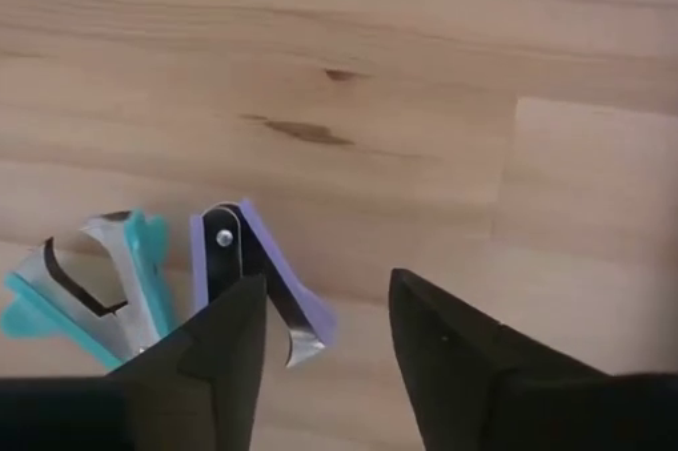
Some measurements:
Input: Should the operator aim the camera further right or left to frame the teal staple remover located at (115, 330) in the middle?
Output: left
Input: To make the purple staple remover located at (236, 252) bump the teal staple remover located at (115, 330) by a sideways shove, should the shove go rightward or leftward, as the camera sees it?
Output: leftward
